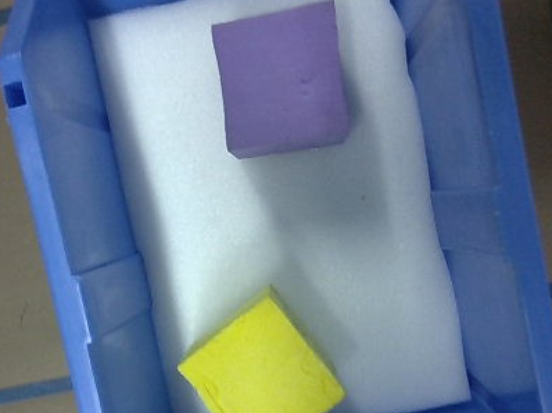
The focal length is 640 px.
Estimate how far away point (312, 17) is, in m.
0.296
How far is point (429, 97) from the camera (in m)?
0.324
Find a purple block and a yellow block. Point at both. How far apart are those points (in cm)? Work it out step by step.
Purple block: at (278, 58), depth ≈ 30.0 cm
Yellow block: at (260, 377), depth ≈ 31.0 cm
Difference in the image plane ≈ 15.1 cm
Depth difference = 31.0 - 30.0 = 1.0 cm
Distance = sqrt(difference in the image plane^2 + depth difference^2) = sqrt(15.1^2 + 1.0^2) = 15.1 cm
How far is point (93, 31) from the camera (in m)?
0.369
